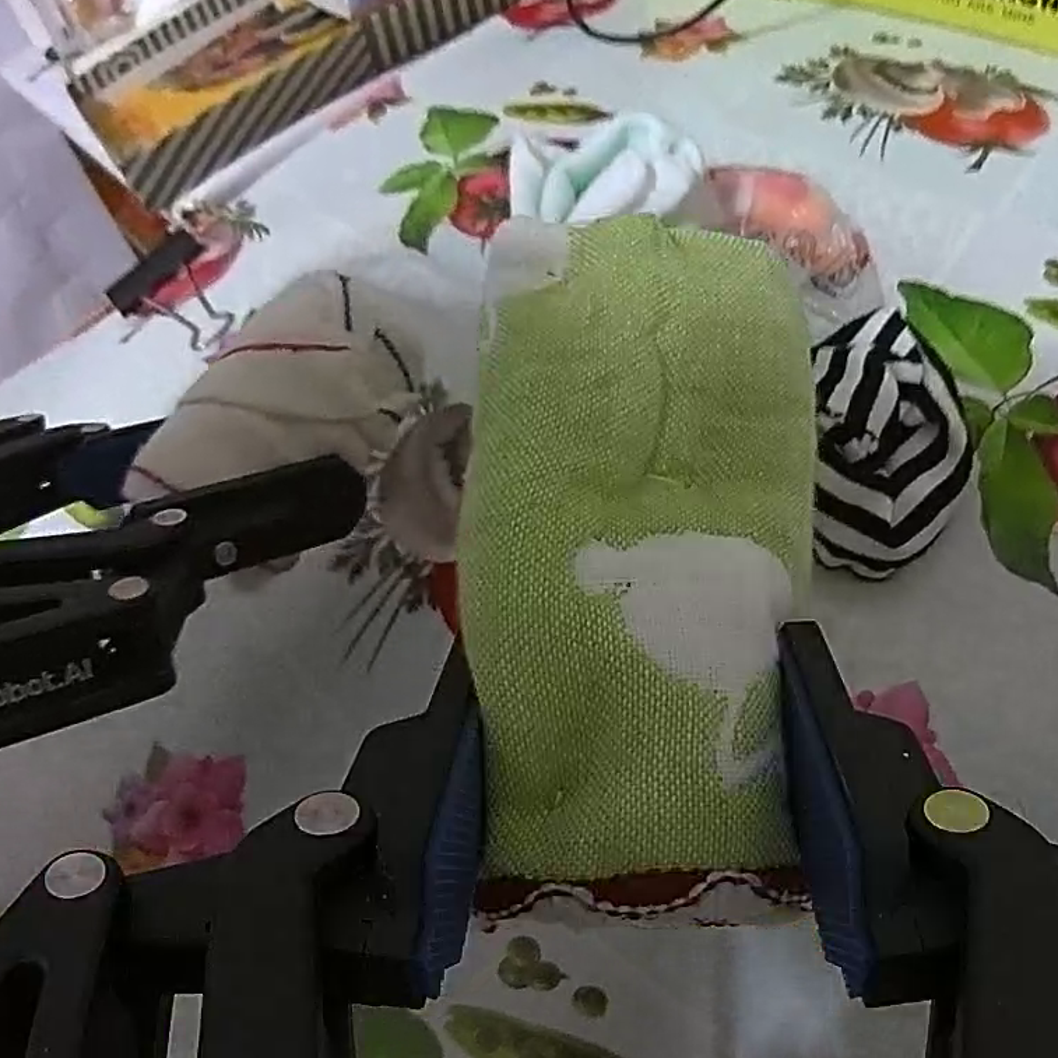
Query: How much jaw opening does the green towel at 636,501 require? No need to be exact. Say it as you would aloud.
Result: Five centimetres
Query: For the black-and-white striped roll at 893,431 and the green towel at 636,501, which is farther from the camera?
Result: The black-and-white striped roll
